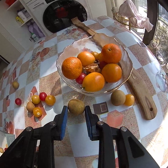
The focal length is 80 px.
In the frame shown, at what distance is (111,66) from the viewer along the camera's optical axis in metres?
0.12

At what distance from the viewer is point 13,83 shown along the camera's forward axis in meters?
0.19

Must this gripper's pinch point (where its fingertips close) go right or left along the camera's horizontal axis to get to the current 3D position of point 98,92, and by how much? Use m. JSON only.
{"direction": "right", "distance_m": 0.030}

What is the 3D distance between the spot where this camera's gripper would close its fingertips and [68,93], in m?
0.04

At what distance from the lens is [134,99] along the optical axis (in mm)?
125

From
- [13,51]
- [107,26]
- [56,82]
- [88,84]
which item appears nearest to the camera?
[88,84]

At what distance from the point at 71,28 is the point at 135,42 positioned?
26.2 cm

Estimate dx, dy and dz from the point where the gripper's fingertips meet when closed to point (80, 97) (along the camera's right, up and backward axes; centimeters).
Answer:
(0.6, 1.8, -2.3)

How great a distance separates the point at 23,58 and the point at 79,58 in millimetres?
317

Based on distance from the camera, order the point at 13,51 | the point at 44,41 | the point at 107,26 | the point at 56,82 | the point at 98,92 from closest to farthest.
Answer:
the point at 98,92 → the point at 56,82 → the point at 107,26 → the point at 44,41 → the point at 13,51

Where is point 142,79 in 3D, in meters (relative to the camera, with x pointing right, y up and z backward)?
(0.123, 0.011, -0.132)

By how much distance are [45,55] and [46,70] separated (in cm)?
7.6

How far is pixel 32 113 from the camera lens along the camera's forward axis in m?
0.16

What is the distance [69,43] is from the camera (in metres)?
0.23

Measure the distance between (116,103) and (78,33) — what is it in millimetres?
267

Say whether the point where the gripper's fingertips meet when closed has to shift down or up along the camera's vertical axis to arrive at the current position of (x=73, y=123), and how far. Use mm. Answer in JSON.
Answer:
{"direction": "down", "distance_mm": 27}

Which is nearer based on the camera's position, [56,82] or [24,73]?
[56,82]

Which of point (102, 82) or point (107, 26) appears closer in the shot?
point (102, 82)

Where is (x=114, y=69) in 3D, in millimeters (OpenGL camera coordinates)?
(49, 23, -120)

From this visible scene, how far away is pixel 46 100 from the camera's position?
144mm

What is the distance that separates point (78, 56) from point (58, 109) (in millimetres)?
113

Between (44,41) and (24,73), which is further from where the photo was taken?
(44,41)

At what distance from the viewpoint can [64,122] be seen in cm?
8.1

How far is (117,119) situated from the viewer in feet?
0.39

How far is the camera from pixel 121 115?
12.0 cm

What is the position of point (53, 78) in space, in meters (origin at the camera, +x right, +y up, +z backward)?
(-0.075, 0.014, -0.185)

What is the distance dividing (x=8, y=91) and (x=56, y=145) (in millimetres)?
307
